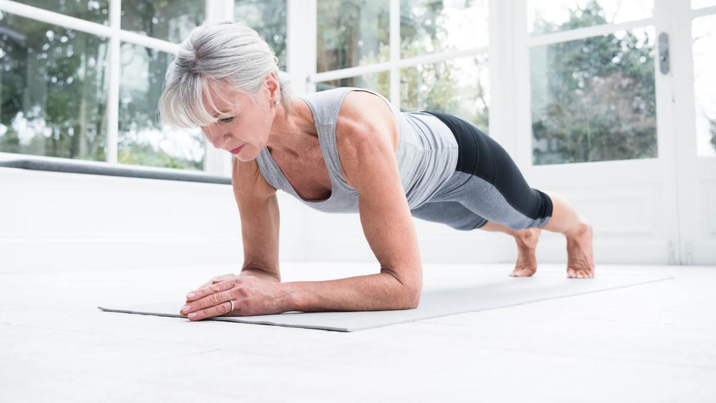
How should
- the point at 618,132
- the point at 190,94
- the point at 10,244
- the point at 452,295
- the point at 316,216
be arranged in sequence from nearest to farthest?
the point at 190,94 → the point at 452,295 → the point at 10,244 → the point at 618,132 → the point at 316,216

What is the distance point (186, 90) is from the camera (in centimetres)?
142

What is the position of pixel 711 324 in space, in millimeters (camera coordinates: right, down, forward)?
(770, 267, 1421)

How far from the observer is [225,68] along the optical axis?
141cm

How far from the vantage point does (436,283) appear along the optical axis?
8.65ft

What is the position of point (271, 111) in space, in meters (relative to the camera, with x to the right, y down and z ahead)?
(-0.21, -0.22, 1.57)

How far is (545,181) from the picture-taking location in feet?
14.6

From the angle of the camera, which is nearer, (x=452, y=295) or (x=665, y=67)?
(x=452, y=295)

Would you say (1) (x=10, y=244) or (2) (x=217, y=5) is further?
(2) (x=217, y=5)

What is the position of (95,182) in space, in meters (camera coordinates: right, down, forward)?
(-1.57, -0.11, 3.90)

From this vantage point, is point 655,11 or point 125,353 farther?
point 655,11

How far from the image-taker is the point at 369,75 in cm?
519

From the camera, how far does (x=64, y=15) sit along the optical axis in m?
3.99

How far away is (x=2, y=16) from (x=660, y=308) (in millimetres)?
3730

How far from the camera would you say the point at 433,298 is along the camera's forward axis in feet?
6.38

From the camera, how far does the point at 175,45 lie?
4.62 m

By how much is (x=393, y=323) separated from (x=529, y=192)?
3.79 ft

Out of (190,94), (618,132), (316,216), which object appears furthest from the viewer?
(316,216)

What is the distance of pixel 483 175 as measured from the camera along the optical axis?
2102 mm

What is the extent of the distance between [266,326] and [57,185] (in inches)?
113

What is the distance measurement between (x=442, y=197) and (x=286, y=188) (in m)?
0.60

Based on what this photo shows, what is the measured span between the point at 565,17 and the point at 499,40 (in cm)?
46

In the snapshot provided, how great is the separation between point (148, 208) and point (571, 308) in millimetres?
3138
